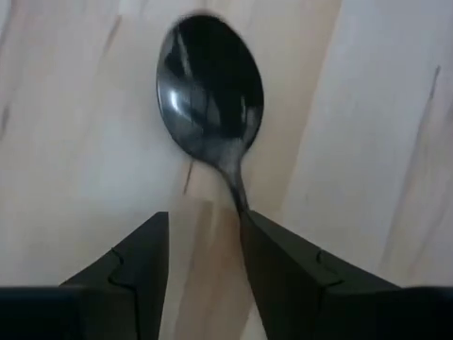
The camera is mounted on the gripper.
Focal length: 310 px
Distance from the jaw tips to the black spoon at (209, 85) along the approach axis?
I'd say 0.7 inches.
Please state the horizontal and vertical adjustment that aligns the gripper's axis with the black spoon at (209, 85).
Roughly 0.0 inches to the right and 1.9 inches up.
